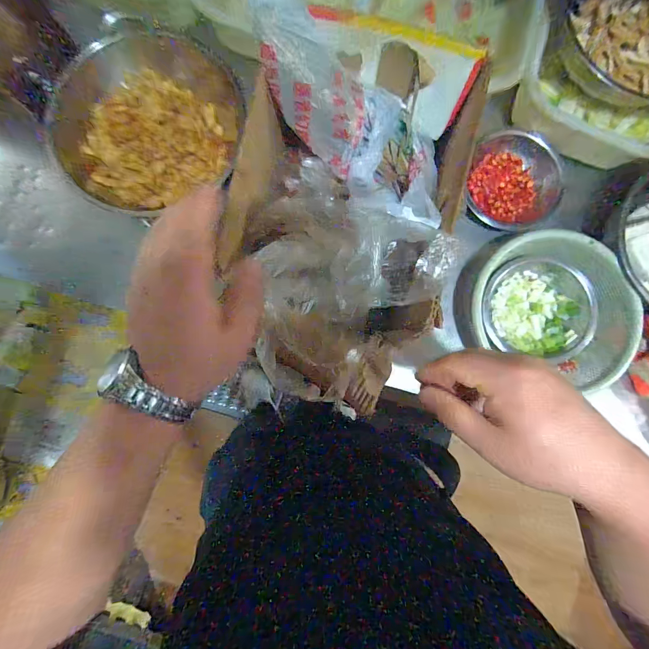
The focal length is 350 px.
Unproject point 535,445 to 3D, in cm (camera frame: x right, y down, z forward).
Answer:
(12.8, 7.3, 21.2)

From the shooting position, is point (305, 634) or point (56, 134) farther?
point (56, 134)

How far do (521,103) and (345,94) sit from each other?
397 mm

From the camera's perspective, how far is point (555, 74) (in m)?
0.548

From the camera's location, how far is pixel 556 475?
0.210 metres

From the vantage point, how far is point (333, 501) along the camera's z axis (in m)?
0.342

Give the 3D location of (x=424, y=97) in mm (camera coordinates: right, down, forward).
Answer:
(107, -244, 374)

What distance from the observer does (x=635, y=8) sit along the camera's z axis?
50.9 cm

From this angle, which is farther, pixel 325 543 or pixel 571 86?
pixel 571 86

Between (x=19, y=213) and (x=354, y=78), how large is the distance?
1.908ft

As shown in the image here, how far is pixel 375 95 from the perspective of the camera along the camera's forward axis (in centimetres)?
37.9

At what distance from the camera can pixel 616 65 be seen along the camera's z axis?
52.4cm

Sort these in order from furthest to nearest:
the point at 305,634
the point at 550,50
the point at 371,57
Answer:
the point at 550,50
the point at 371,57
the point at 305,634

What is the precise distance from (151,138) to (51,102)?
148mm

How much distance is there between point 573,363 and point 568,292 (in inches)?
4.43

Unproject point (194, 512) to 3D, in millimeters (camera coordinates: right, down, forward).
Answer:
(-116, 167, 311)

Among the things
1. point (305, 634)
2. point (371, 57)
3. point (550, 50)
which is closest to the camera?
point (305, 634)

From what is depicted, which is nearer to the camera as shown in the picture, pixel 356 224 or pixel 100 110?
pixel 356 224

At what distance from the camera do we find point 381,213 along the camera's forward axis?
348 mm

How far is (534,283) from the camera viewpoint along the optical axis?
0.564 meters

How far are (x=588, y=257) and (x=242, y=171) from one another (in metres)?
0.508

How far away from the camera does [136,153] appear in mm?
572

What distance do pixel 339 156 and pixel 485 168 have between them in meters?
0.326
